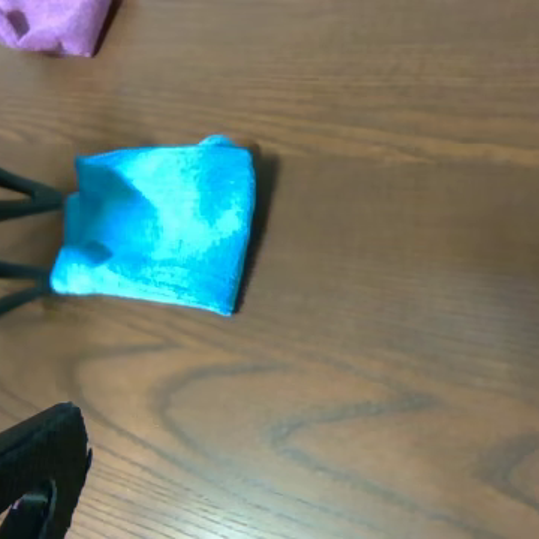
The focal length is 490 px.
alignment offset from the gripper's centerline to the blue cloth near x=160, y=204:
Left by 12.6 cm; down by 4.5 cm.
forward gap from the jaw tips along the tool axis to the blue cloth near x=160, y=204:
30.4 cm.
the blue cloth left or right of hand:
Left.
